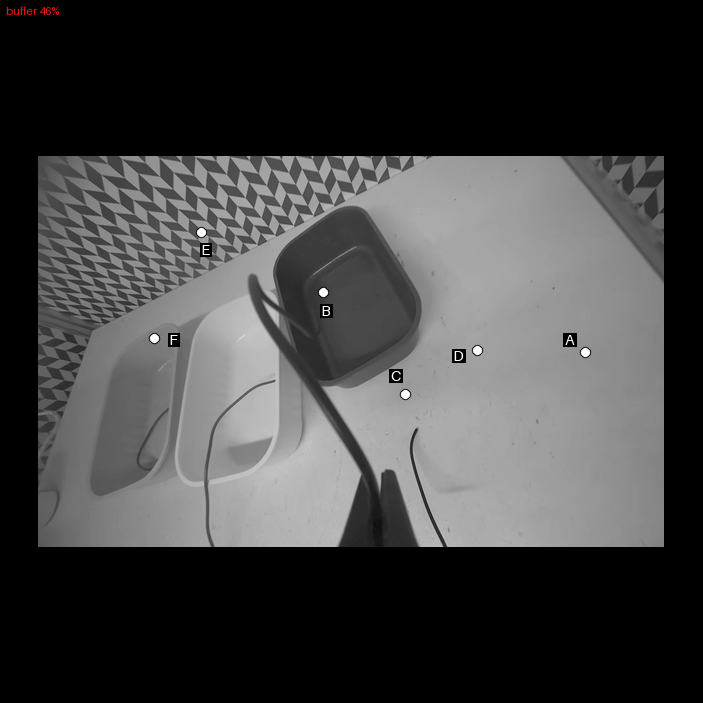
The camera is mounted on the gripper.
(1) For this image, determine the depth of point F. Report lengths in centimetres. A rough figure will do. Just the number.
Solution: 43
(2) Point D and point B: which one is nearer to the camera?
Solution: point D
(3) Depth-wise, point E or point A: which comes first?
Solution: point A
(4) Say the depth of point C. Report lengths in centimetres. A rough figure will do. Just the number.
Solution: 29
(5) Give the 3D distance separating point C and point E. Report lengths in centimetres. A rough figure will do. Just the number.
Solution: 54
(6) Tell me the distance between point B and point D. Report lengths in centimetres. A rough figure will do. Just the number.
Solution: 28
